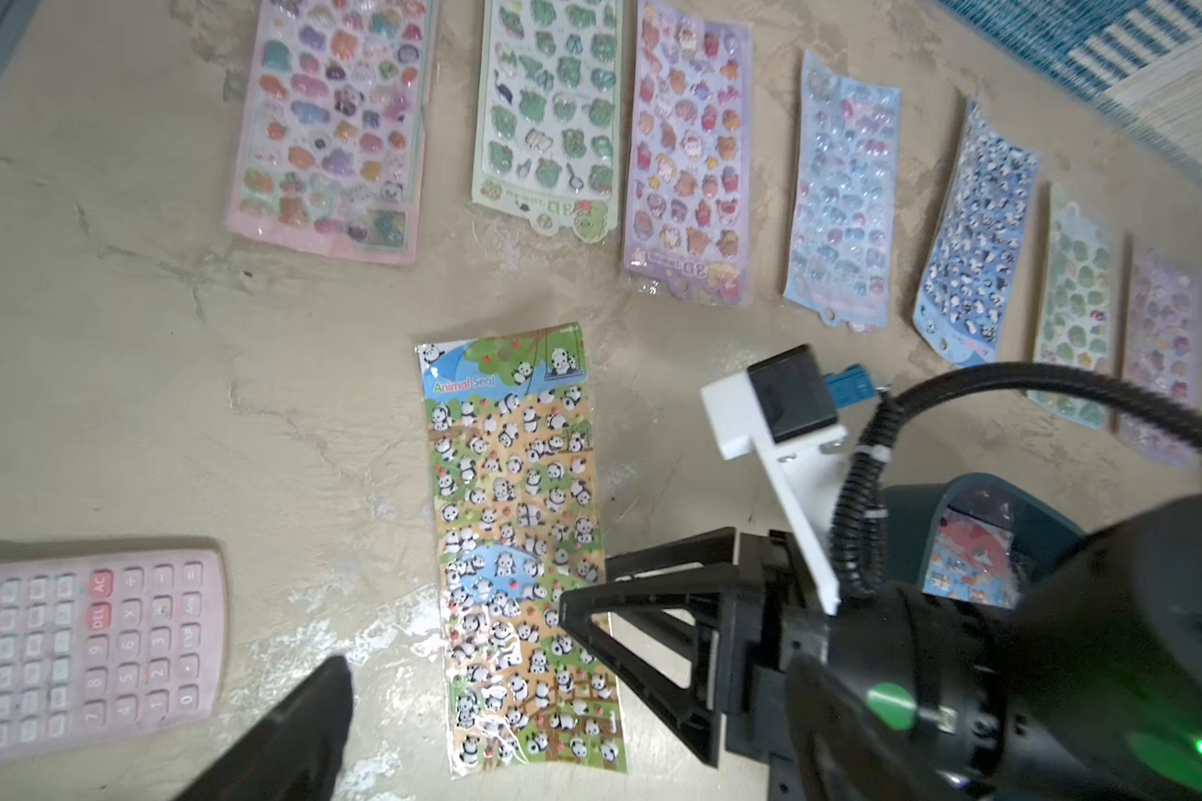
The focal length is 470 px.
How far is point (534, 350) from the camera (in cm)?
29.1
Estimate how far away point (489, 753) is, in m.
0.261
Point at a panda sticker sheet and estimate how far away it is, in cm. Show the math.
Position in the image: (522, 553)
Opposite edges: (439, 563), (602, 548)
Size in the image = sqrt((602 - 439)^2 + (563 - 548)^2) = 164 px
Real size ≈ 9.6 cm
Distance from the camera = focal length * real size / size in the image = 470 * 9.6 / 164 = 27.5 cm
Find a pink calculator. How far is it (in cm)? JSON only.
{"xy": [68, 654], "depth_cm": 20.6}
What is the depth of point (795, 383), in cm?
17.4
